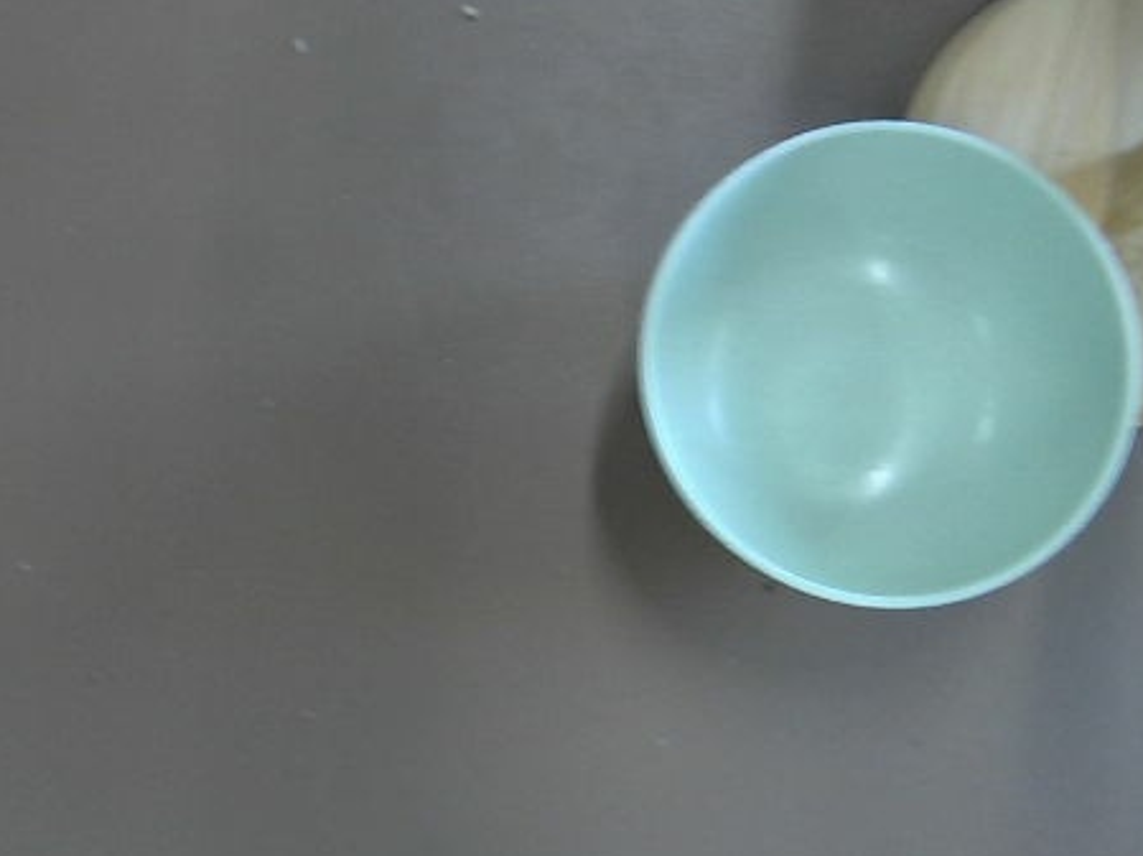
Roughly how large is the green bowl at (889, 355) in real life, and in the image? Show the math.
True size ≈ 13.3 cm
Edge pixels: (714, 189), (1067, 542)
Size in pixels = sqrt((1067 - 714)^2 + (542 - 189)^2) = 499 px
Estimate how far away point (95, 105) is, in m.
0.387
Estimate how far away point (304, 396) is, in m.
0.376
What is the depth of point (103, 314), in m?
0.380
